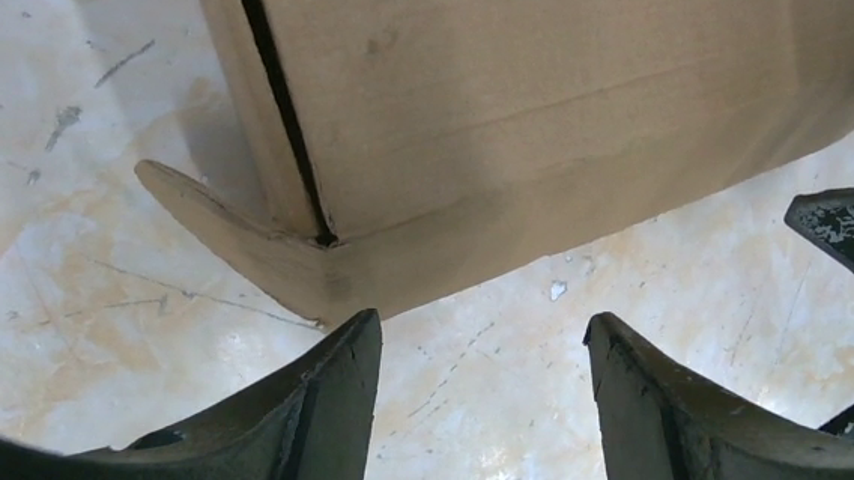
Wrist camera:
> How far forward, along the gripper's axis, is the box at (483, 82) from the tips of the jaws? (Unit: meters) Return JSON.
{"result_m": 0.040}
